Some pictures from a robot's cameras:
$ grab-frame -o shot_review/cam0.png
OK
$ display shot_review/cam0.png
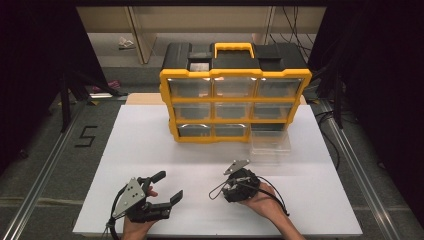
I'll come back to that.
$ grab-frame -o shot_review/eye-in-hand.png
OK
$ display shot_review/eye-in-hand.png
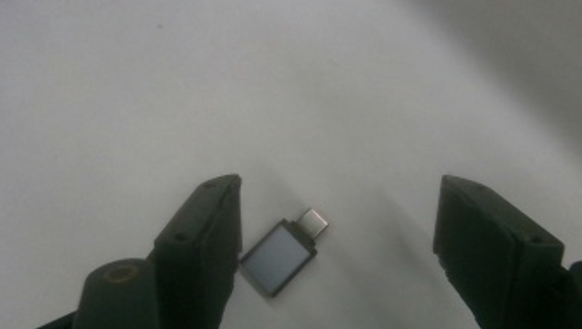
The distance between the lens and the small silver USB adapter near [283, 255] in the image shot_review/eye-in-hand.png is 10.9 cm.
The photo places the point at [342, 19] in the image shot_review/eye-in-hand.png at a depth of 14.0 cm.
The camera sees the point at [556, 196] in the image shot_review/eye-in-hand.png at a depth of 12.3 cm.
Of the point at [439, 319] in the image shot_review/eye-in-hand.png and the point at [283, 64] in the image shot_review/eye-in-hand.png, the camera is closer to the point at [439, 319] in the image shot_review/eye-in-hand.png.
